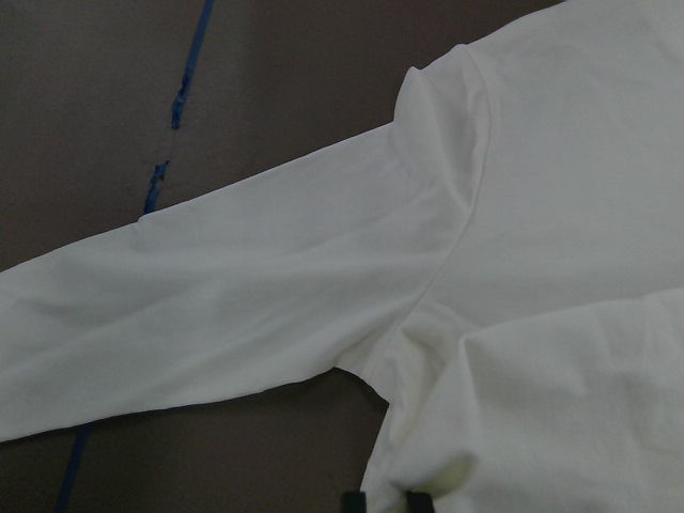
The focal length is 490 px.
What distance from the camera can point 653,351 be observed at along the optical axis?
22.1 centimetres

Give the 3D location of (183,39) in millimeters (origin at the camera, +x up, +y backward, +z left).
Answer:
(180, -410, 133)

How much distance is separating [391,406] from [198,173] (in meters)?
0.214

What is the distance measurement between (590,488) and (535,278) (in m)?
0.099

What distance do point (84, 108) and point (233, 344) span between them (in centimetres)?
26.5

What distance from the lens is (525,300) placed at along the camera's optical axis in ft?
0.831

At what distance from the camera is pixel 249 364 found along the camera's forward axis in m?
0.289

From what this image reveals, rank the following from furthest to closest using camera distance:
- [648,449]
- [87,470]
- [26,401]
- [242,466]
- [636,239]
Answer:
[26,401] > [87,470] > [242,466] > [636,239] > [648,449]

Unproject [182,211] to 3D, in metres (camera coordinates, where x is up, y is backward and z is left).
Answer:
(0.031, -0.345, 0.113)

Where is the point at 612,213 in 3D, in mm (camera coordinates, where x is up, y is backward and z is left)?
(22, -255, -139)

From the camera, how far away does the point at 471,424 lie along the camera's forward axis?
20.4cm

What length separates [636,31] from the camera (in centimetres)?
28.6

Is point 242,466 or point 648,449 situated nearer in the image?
point 648,449

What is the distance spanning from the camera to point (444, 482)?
19.8 centimetres

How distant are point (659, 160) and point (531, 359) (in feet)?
0.427

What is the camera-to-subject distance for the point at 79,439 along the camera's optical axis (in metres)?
0.309

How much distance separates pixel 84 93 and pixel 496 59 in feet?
1.116

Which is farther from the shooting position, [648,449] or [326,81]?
[326,81]

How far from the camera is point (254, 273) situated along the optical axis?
31.0 centimetres

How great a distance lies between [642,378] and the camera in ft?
0.714

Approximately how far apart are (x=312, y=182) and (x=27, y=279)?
23.2cm

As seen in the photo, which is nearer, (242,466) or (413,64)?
(242,466)

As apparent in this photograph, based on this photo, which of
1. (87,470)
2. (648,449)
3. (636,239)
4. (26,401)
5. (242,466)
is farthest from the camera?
(26,401)
